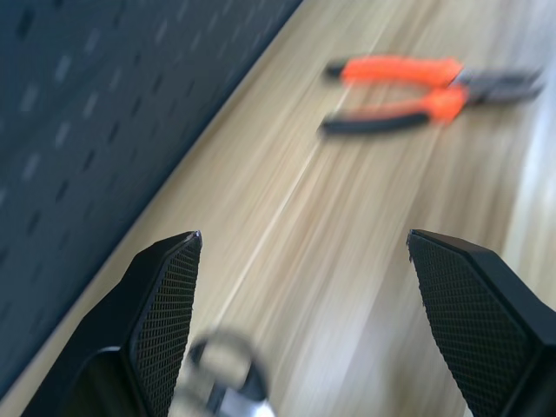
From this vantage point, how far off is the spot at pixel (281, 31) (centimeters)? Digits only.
34.8
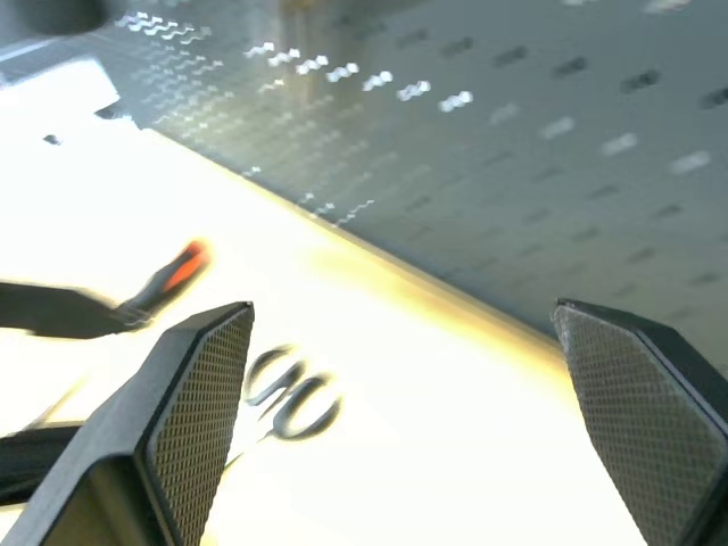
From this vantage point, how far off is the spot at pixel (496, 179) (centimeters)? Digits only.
22.2
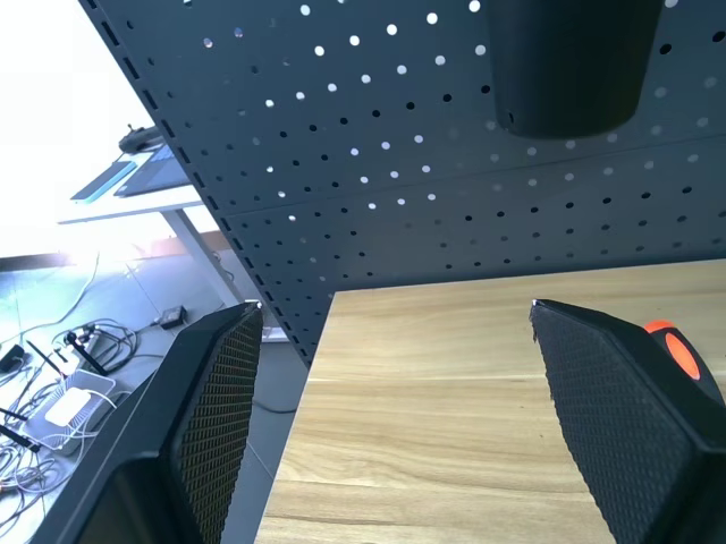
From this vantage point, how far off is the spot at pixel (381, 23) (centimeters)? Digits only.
25.8
